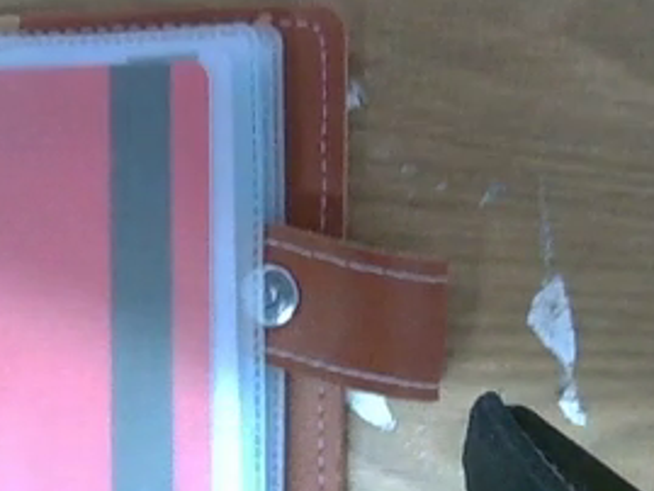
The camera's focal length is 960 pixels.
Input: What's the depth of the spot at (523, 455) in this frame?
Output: 8.5 centimeters
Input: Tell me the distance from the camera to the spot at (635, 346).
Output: 15.3 centimeters
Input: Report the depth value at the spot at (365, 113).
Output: 15.7 centimeters
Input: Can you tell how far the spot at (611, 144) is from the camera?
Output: 15.0 centimeters
